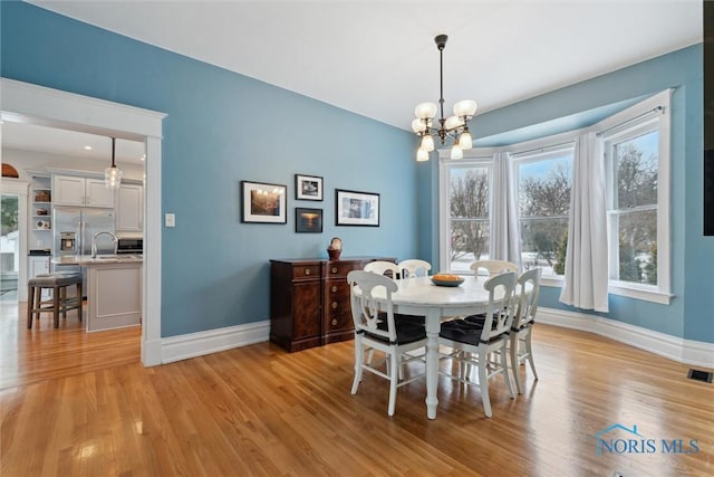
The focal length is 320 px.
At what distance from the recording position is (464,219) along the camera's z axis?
16.0ft

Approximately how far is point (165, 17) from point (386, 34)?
70.1 inches

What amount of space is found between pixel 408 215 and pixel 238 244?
2760 millimetres

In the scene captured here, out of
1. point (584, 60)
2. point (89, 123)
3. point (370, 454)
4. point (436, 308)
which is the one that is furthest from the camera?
point (584, 60)

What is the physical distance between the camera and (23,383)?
8.06ft

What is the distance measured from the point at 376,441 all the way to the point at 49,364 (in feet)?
9.90

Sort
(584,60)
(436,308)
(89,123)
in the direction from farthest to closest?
(584,60)
(89,123)
(436,308)

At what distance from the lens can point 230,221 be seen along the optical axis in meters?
3.34

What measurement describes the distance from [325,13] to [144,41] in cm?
168

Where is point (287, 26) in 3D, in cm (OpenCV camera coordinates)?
(-57, -175, 262)

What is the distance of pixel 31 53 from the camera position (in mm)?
2395

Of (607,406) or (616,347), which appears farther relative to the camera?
(616,347)

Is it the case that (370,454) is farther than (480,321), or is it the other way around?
(480,321)

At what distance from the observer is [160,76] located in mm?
2928

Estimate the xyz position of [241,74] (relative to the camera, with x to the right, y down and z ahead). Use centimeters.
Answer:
(-123, -175, 339)

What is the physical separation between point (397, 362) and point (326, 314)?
4.76 ft

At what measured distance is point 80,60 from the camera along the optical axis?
2.57m

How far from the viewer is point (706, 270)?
112 inches

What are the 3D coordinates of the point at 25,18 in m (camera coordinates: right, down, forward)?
(-2.46, -1.63, 2.36)

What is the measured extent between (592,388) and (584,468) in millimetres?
1064

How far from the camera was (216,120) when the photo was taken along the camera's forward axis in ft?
10.6

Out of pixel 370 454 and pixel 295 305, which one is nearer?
pixel 370 454

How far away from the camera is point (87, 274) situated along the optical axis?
12.5 ft
